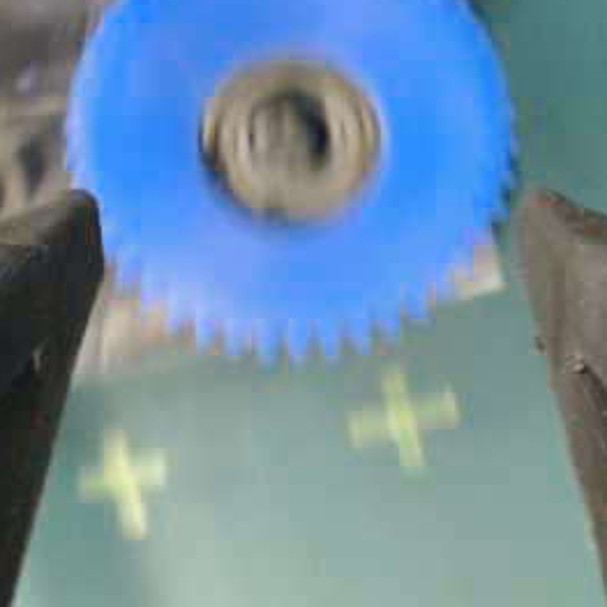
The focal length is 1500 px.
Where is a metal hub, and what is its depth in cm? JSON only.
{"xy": [291, 135], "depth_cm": 29.3}
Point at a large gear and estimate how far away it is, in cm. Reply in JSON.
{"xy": [261, 3], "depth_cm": 28.6}
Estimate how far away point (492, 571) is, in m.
0.38
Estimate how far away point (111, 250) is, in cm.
29.4
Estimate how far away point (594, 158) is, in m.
0.35
